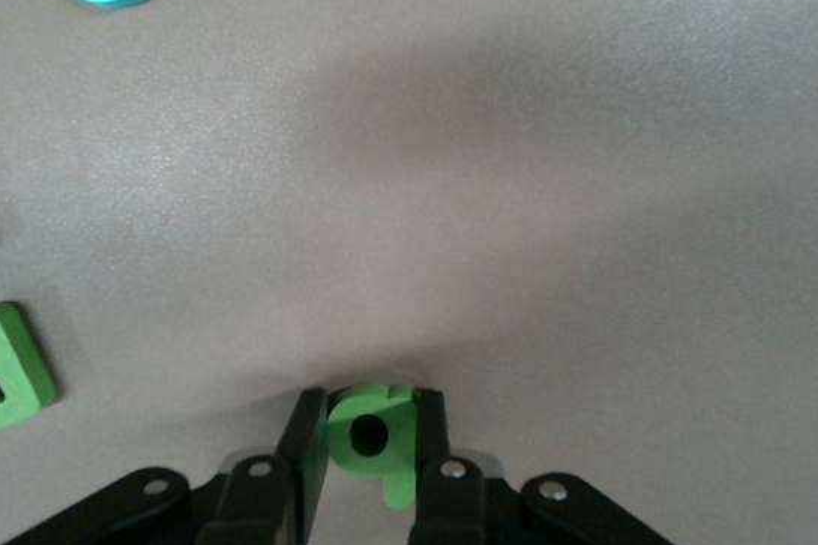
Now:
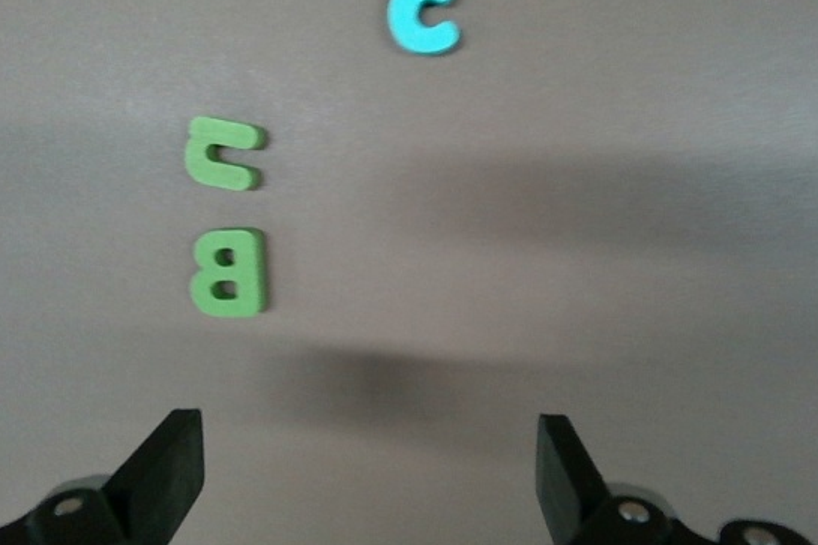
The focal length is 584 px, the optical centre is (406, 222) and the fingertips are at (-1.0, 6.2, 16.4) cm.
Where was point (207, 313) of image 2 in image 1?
out of view
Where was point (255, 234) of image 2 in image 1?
[0, 311]
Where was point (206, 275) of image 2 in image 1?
out of view
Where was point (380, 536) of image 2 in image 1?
out of view
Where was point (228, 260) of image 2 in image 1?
out of view
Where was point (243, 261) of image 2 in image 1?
out of view
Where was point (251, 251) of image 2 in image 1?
[1, 334]
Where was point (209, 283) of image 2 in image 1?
out of view
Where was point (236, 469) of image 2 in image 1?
out of view
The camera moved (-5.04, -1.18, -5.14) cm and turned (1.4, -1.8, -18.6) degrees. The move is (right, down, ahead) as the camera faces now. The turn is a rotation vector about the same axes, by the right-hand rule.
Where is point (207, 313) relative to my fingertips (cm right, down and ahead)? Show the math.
In image 1: out of view, so can't triangulate
Estimated depth ~ 20.8 cm
Right of the camera = (x - centre x) * depth / focal length = (207 - 406) * 20.8 / 584 = -7.1 cm
Down from the camera = (y - centre y) * depth / focal length = (313 - 222) * 20.8 / 584 = 3.2 cm
From the fingertips = (right, down, depth) - fingertips = (-7.1, 3.2, 20.8) - (-1.0, 6.2, 16.4) = (-6.1, -3.0, 4.4) cm
If I closed now, would that point be between the fingertips? no
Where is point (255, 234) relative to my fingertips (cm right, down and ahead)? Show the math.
In image 1: (0, 311)
Lens distortion: small
Without the rotation = (0, 311) rotated by (-1.4, 1.8, 18.6) degrees = (17, 195)
Shift in x = 17 - 255 = -238 px
Pixels from centre = 17 - 406 = -389 px
Depth = (focal length * move right - pixels from centre * move ahead) / shift = (584 * (-5.04) - (-389) * (-5.14)) / (-238) = (-2943.36 - 1999.46) / (-238) = -4942.82 / (-238) = 20.8 cm
Right of the camera = (x - centre x) * depth / focal length = (255 - 406) * 20.8 / 584 = -5.4 cm
Down from the camera = (y - centre y) * depth / focal length = (234 - 222) * 20.8 / 584 = 0.4 cm
From the fingertips = (right, down, depth) - fingertips = (-5.4, 0.4, 20.8) - (-1.0, 6.2, 16.4) = (-4.4, -5.8, 4.4) cm
If I closed now, would that point be between the fingertips? no
